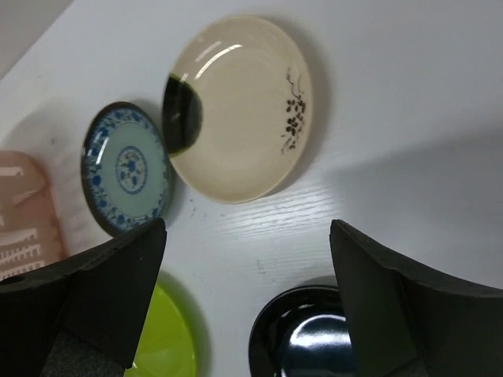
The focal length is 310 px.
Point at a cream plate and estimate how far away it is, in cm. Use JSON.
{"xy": [238, 106], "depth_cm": 26.9}
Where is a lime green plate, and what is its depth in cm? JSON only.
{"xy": [165, 353], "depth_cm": 32.8}
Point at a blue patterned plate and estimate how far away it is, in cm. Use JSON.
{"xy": [126, 170], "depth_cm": 35.0}
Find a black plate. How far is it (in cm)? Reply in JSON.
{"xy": [299, 338], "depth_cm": 24.5}
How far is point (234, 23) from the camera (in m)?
0.254
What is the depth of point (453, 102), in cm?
18.8
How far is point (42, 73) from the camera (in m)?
0.433
